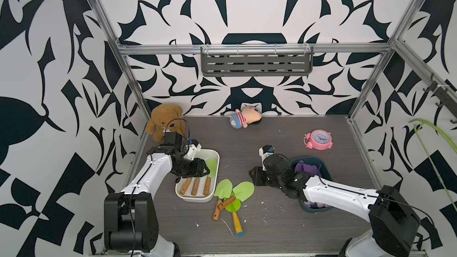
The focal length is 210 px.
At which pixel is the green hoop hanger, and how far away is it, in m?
(416, 126), 0.801 m
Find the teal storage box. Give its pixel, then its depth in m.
(325, 172), 0.958 m
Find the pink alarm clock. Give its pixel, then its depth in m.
(318, 139), 1.097 m
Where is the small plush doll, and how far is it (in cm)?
(250, 114), 113.4 cm
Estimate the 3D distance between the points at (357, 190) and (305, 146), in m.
0.590
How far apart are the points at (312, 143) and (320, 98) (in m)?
0.281
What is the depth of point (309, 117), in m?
1.237
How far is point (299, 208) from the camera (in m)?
0.897
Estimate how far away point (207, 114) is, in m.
1.260
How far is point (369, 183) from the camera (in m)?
0.986
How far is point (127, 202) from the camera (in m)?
0.472
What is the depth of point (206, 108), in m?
1.229
